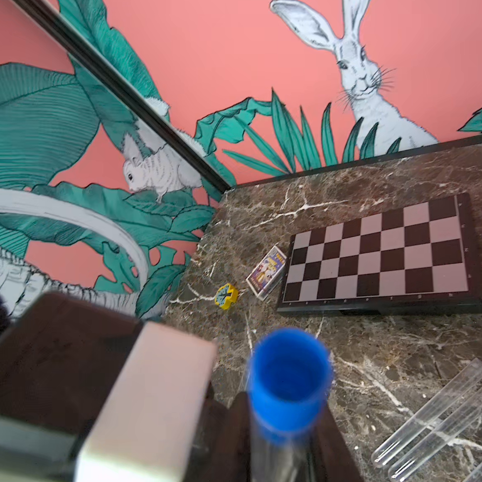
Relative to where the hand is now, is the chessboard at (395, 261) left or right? right
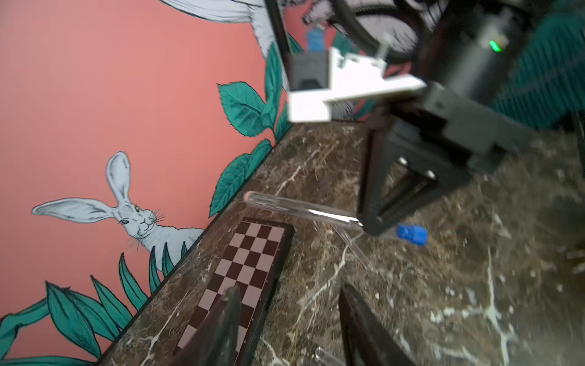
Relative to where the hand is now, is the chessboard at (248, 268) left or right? left
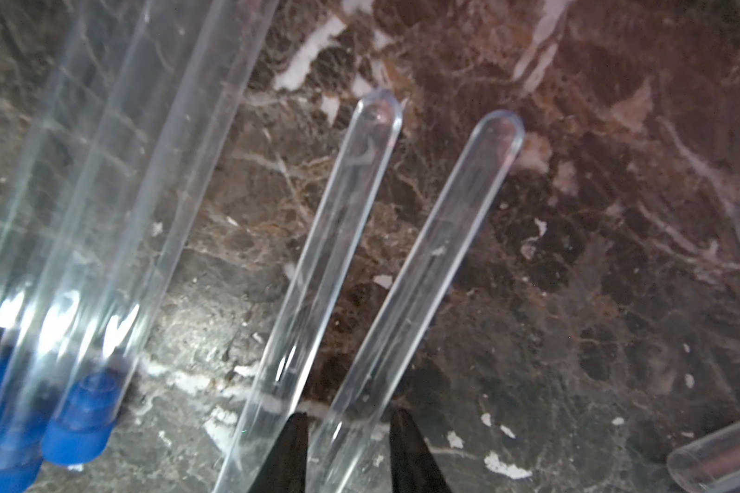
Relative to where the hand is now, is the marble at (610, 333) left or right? right
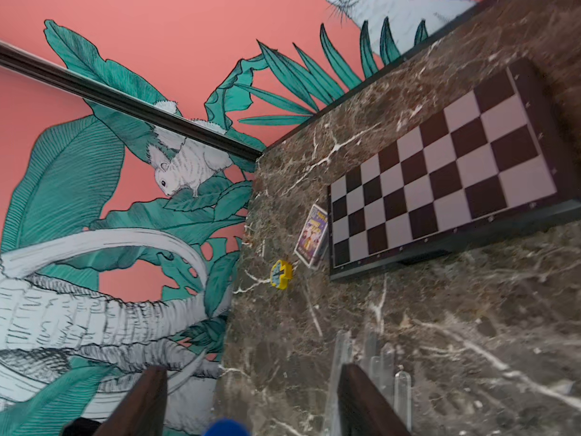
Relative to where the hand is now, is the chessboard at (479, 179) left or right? right
